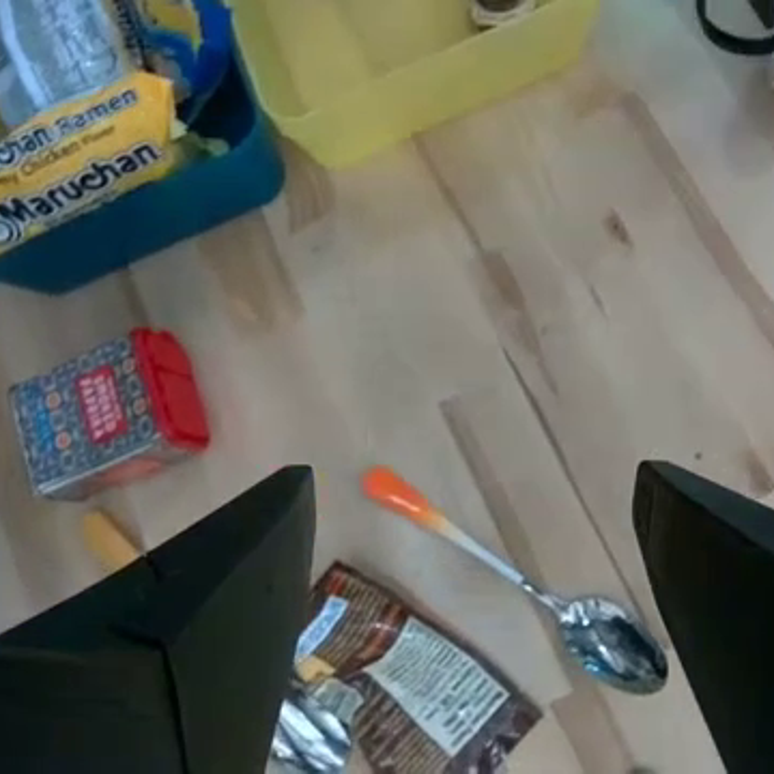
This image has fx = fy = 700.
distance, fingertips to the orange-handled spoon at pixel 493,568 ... 9.9 in.
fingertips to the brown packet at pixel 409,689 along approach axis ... 6.6 in.
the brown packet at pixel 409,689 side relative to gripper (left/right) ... Left.
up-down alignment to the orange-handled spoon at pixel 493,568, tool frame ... Down: 6.1 in.
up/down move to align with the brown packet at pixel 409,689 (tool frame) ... Down: 7.9 in.
